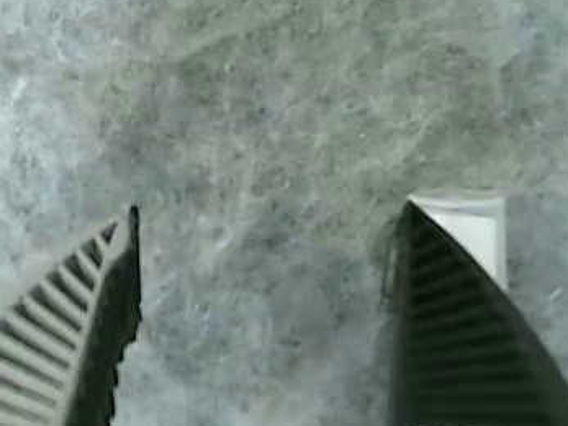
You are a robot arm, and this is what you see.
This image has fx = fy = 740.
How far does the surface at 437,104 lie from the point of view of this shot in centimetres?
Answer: 13.4 centimeters
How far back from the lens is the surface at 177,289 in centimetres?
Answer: 13.6 centimeters
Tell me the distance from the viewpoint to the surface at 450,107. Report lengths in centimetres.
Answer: 13.4 centimeters
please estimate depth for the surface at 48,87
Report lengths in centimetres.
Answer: 12.7 centimeters
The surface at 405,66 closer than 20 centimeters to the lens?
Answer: yes
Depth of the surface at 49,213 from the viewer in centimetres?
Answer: 13.1 centimeters
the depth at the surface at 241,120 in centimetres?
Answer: 13.1 centimeters
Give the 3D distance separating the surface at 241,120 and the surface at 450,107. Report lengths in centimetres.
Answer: 3.8 centimeters
